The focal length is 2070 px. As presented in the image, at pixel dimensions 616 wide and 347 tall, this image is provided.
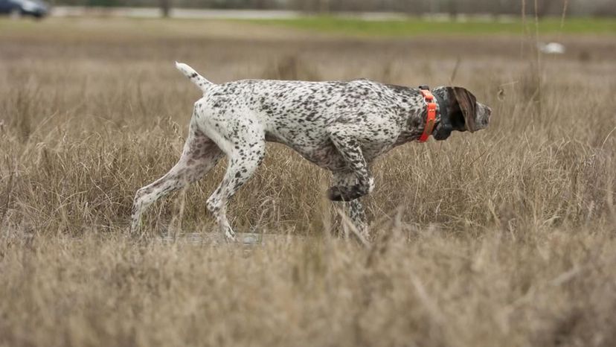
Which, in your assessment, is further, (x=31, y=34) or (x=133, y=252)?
(x=31, y=34)

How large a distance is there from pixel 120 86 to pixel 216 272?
1723 centimetres

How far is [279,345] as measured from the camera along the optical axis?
764cm

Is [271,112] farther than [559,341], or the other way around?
[271,112]

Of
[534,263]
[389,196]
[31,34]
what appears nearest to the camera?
[534,263]

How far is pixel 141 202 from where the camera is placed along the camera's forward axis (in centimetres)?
1283

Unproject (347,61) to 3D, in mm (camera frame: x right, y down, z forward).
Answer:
(849, -2433, 44937)

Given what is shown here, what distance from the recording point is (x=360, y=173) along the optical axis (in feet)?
40.2

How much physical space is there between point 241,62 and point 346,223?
105ft

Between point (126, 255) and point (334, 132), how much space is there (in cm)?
214

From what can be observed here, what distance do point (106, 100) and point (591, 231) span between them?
11184mm

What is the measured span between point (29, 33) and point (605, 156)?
2084 inches

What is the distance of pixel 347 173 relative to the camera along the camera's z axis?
42.2ft

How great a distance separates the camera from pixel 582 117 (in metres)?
18.9

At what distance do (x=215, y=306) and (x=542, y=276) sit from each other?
5.75ft

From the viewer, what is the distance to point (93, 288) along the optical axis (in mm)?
9367

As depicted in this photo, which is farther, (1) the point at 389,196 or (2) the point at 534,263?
(1) the point at 389,196

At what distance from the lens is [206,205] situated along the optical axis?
42.9 ft

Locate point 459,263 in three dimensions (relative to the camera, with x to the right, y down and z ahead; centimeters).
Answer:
(69, 41, 945)

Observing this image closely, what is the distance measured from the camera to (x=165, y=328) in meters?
8.05

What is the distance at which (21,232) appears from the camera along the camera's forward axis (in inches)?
471

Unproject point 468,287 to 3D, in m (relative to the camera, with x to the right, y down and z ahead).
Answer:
(0.68, 0.48, 8.78)

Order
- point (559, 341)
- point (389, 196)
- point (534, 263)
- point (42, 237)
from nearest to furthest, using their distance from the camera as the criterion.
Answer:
point (559, 341), point (534, 263), point (42, 237), point (389, 196)
